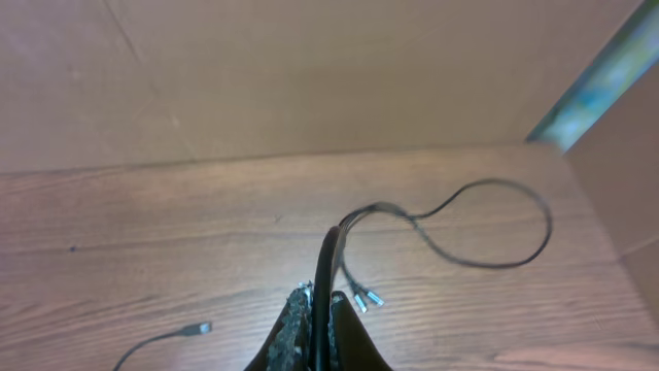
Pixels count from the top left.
[request] is pixel (76, 168) behind pixel (449, 34) depth-wise
Answer yes or no.
[reply] yes
[request] is pixel (423, 63) behind pixel (524, 203) depth-wise
Answer yes or no.
[reply] no
[request] is pixel (640, 165) behind pixel (577, 136) depth-wise
Answer yes or no.
[reply] no
[request] Camera distance of pixel (282, 266)?
[reply] 55.4 centimeters
[request] Between pixel (640, 165) and pixel (282, 266), how far is it?
[reply] 58.7 centimeters
